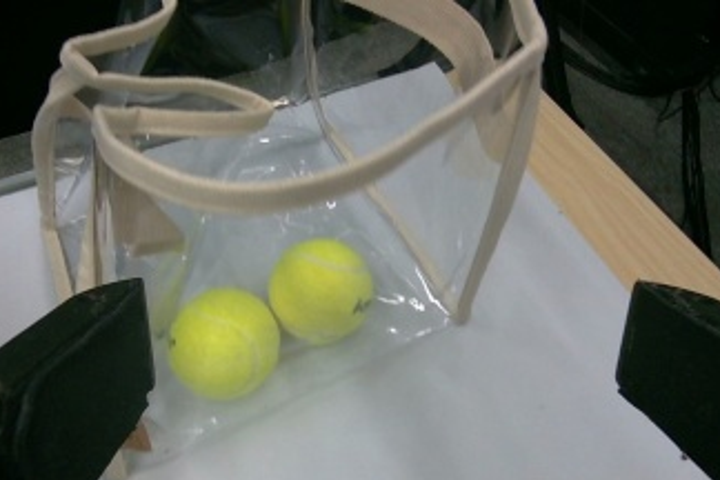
**Question:** which direction does the bag located at column 343, row 138 need to be dragged to reach the round tennis ball located at column 225, row 327, right or left?
**Answer:** Left

**Question:** Assuming the round tennis ball located at column 225, row 327 stays put, should the bag located at column 343, row 138 be carried down or up in the picture to reach it?
**Answer:** Down

**Question:** To end up at the round tennis ball located at column 225, row 327, does the bag located at column 343, row 138 have to move farther from the camera or closer to it?
**Answer:** Closer

**Question:** Is a gripper opening of 10 cm wide enough to fit around the round tennis ball located at column 225, row 327?
**Answer:** Yes

